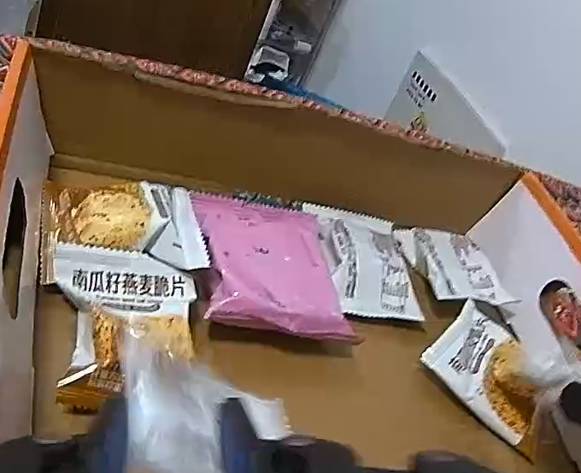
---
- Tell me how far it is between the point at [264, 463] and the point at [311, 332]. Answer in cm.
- 18.9 cm.
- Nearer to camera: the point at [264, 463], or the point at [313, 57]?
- The point at [264, 463].
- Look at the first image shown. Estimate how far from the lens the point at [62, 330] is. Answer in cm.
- 24.8 cm.
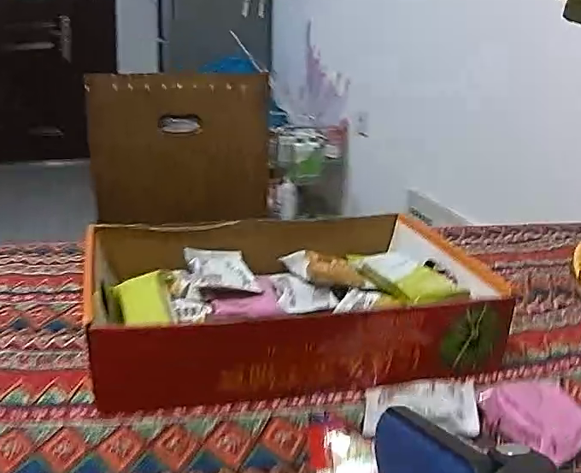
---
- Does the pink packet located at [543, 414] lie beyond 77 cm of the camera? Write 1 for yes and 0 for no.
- 0
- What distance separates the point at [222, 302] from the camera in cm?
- 56.0 cm.
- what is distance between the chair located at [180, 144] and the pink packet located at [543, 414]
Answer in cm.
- 105.0 cm.
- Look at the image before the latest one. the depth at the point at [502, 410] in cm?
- 30.9 cm.
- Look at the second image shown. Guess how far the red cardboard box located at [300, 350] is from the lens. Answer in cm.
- 44.1 cm.
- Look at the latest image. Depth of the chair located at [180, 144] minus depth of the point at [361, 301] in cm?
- 74.8 cm.
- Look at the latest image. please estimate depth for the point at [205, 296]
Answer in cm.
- 56.9 cm.
